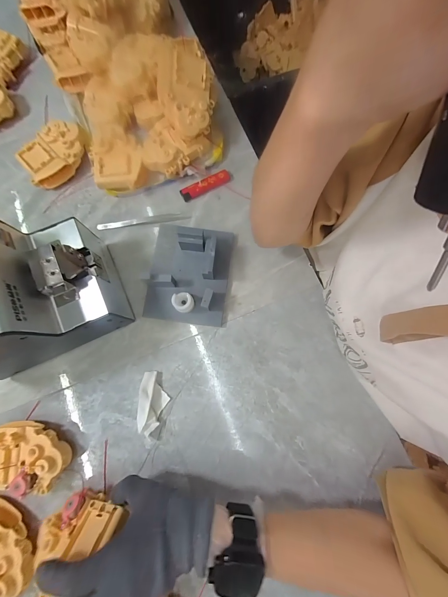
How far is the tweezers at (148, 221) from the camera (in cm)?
36.8
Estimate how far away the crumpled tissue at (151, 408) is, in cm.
31.3
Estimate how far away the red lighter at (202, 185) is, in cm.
37.7
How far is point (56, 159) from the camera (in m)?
0.350
